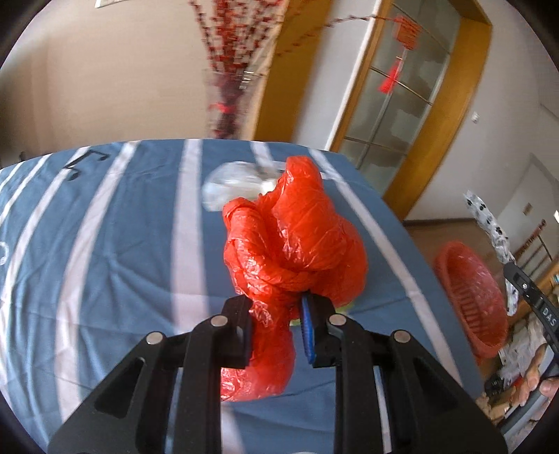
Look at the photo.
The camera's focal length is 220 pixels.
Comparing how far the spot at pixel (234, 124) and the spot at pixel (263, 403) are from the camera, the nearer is the spot at pixel (263, 403).
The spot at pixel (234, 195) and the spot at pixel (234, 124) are 0.289 metres apart.
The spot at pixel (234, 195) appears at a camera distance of 0.248 metres.
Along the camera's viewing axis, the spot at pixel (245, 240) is 0.096 metres out.
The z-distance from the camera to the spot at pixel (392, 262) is 0.266 metres.
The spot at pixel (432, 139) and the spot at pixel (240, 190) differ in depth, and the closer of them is the spot at pixel (240, 190).
